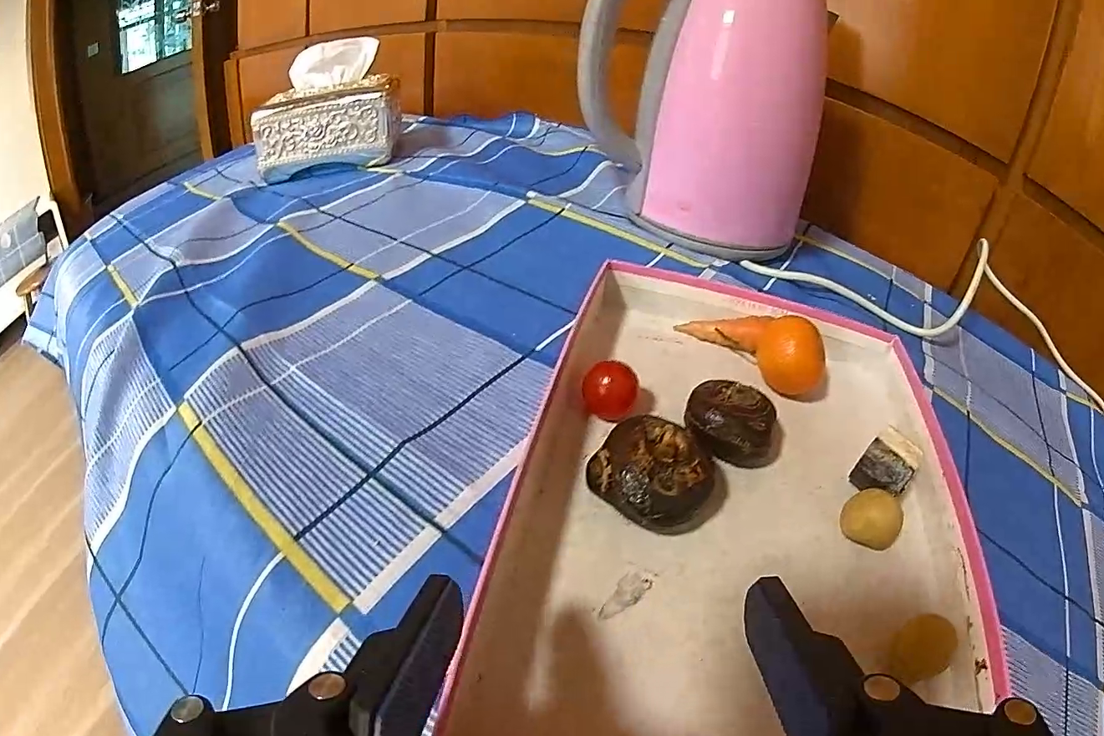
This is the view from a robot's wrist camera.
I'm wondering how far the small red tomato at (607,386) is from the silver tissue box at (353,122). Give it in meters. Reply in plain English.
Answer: Measured point to point, the silver tissue box at (353,122) and the small red tomato at (607,386) are 0.480 meters apart.
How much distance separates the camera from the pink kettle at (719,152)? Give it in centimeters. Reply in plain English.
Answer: The pink kettle at (719,152) has a depth from the camera of 31.2 centimeters.
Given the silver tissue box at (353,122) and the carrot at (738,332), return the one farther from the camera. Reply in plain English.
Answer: Between the silver tissue box at (353,122) and the carrot at (738,332), the object deeper in the scene is the silver tissue box.
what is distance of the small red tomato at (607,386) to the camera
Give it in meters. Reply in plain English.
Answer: The distance between the lens and the small red tomato at (607,386) is 0.221 meters.
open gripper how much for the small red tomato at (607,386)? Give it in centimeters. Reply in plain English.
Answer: A grasp on the small red tomato at (607,386) requires a jaw opening of about 2.4 centimeters.
